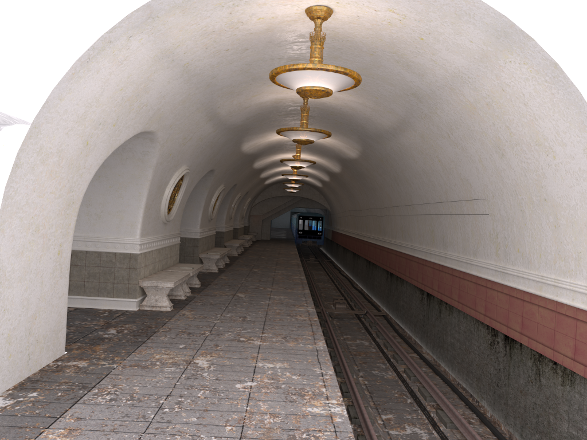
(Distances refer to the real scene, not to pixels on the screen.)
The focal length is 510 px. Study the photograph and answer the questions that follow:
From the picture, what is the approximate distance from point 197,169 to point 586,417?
343 inches

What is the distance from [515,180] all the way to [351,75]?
8.72 feet

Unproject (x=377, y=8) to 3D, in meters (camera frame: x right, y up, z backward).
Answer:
(0.87, 2.19, -5.27)

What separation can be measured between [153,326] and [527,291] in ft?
17.0

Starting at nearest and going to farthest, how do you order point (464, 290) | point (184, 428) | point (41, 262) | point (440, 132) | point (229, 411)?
point (184, 428), point (229, 411), point (41, 262), point (440, 132), point (464, 290)

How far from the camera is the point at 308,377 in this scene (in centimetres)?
556

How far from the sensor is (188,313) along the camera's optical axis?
8660 mm

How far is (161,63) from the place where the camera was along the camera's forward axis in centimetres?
564

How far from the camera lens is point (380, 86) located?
7.77 metres

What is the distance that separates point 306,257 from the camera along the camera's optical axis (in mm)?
36389

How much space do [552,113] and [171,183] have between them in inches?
270

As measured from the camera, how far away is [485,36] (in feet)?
15.9

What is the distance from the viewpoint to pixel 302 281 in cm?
1380

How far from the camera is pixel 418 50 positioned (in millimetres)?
5933

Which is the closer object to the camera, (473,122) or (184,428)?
(184,428)

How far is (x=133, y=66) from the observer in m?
5.24

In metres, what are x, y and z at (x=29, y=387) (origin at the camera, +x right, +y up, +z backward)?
(-2.49, -1.58, -4.80)

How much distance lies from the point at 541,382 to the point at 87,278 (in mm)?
7045

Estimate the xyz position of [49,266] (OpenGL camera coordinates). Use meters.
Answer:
(-2.60, -0.49, -5.42)

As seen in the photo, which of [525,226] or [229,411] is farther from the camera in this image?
[525,226]

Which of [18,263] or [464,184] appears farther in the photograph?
[464,184]

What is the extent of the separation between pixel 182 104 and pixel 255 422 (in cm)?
470

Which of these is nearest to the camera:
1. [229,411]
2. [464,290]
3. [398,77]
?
[229,411]
